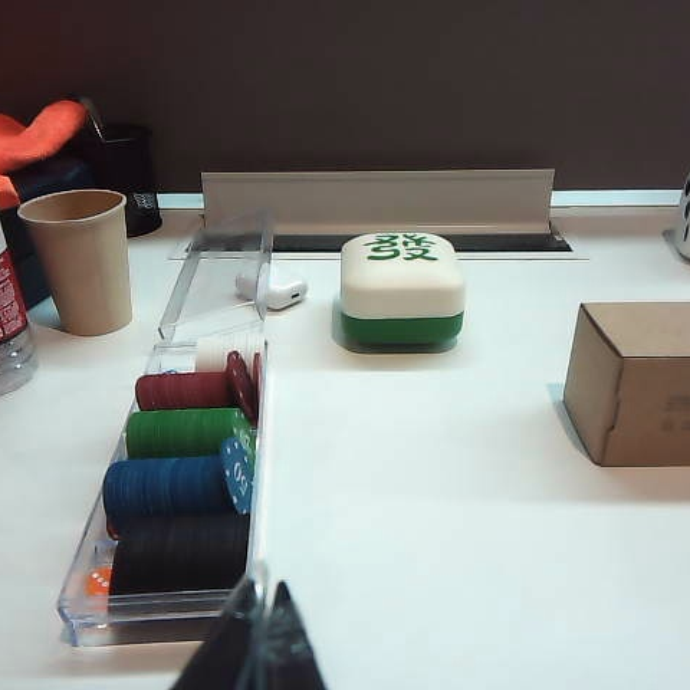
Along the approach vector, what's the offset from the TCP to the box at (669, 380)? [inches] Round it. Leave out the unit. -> 8
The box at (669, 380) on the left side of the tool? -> No.
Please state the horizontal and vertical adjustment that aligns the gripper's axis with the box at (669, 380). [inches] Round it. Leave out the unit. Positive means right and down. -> (7, 4)
